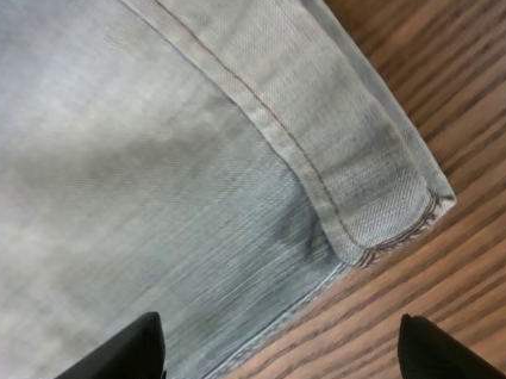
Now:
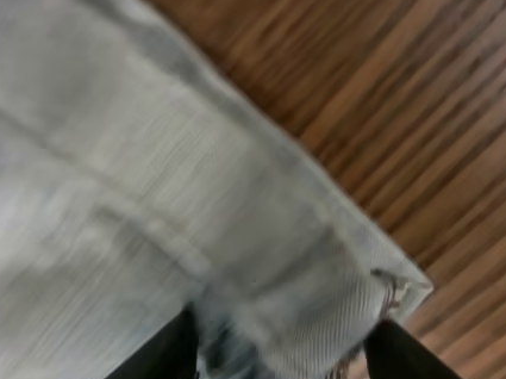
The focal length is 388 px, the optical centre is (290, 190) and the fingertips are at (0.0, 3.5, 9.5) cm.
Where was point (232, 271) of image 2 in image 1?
[311, 153]
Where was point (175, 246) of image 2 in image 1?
[271, 130]
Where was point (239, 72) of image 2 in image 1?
[335, 1]
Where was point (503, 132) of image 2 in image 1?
out of view
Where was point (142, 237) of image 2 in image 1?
[247, 121]
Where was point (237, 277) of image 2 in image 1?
[314, 158]
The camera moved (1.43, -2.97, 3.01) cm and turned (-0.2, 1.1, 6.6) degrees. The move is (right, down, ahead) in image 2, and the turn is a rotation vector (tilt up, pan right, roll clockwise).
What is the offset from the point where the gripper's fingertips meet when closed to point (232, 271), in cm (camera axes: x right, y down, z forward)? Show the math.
In image 1: (311, 153)
Lens distortion: small
Without the rotation = (311, 153) rotated by (0.2, -1.1, -6.6) degrees = (299, 150)
Parallax in y = 150 − 271 = -121 px
Pixels from centre = 150 − 190 = -40 px
Depth = (focal length × move down − pixels from centre × move ahead) ÷ parallax = (388 × (-2.97) − (-40) × 3.01) ÷ (-121) = (-1152.36 − (-120.4)) ÷ (-121) = -1031.96 ÷ (-121) = 8.5 cm
Right of the camera = (x − centre x) × depth ÷ focal length = (232 − 290) × 8.5 ÷ 388 = -1.3 cm
Down from the camera = (y − centre y) × depth ÷ focal length = (271 − 190) × 8.5 ÷ 388 = 1.8 cm
From the fingertips = (right, down, depth) − fingertips = (-1.3, 1.8, 8.5) − (0.0, 3.5, 9.5) = (-1.3, -1.7, -1.0) cm
Would closing now pinch that exact spot? no
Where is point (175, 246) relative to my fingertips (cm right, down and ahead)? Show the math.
In image 1: (271, 130)
Lens distortion: small
Without the rotation = (271, 130) rotated by (0.2, -1.1, -6.6) degrees = (257, 132)
Parallax in y = 132 − 246 = -114 px
Pixels from centre = 132 − 190 = -58 px
Depth = (focal length × move down − pixels from centre × move ahead) ÷ parallax = (388 × (-2.97) − (-58) × 3.01) ÷ (-114) = (-1152.36 − (-174.58)) ÷ (-114) = -977.78 ÷ (-114) = 8.6 cm
Right of the camera = (x − centre x) × depth ÷ focal length = (175 − 290) × 8.6 ÷ 388 = -2.5 cm
Down from the camera = (y − centre y) × depth ÷ focal length = (246 − 190) × 8.6 ÷ 388 = 1.2 cm
From the fingertips = (right, down, depth) − fingertips = (-2.5, 1.2, 8.6) − (0.0, 3.5, 9.5) = (-2.5, -2.3, -0.9) cm
Would closing now pinch that exact spot? no
